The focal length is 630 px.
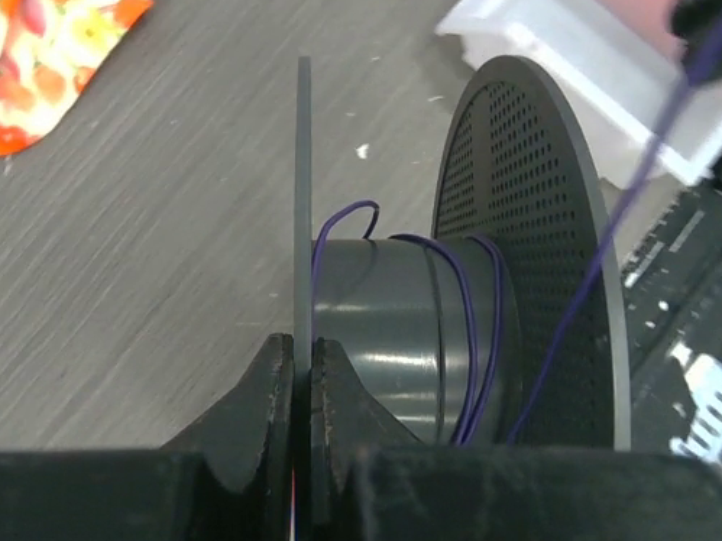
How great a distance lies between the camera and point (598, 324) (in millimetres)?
133

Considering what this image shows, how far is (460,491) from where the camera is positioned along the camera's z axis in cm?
3.3

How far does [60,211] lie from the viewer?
404 millimetres

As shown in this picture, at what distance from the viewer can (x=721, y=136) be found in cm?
38.5

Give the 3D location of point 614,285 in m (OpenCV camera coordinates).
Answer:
(0.051, 0.003, 0.132)

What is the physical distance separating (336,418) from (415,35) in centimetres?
40.8

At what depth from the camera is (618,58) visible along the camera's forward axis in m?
0.463

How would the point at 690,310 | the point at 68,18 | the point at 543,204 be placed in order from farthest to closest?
1. the point at 690,310
2. the point at 68,18
3. the point at 543,204

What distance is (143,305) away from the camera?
16.02 inches

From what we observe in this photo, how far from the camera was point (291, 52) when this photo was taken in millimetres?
436

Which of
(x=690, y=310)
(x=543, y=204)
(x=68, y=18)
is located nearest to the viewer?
(x=543, y=204)

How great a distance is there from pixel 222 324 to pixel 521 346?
278 mm

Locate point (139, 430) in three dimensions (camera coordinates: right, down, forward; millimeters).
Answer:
(-146, 105, 400)

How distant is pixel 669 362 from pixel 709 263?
0.076 meters

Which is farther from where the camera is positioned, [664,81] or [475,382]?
[664,81]

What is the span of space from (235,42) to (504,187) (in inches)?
12.11

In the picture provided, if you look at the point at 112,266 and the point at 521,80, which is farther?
the point at 112,266

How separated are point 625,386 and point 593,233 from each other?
0.106ft

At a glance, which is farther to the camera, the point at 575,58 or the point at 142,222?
the point at 575,58

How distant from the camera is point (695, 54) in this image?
105mm

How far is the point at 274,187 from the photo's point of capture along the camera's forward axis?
0.426 metres

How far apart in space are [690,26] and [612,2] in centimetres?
40.3

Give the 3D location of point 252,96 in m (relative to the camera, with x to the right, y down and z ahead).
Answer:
(-0.076, -0.121, 0.429)
